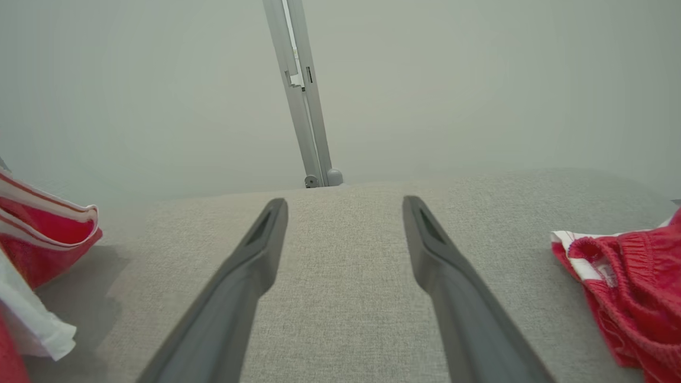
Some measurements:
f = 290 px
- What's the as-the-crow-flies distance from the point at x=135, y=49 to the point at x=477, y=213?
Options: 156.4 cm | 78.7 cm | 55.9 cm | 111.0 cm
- 78.7 cm
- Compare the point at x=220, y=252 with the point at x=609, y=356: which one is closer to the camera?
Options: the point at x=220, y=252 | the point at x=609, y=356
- the point at x=609, y=356
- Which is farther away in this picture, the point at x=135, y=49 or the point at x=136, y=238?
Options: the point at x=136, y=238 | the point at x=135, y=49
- the point at x=135, y=49
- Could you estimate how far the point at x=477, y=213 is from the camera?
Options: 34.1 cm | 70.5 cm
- 34.1 cm
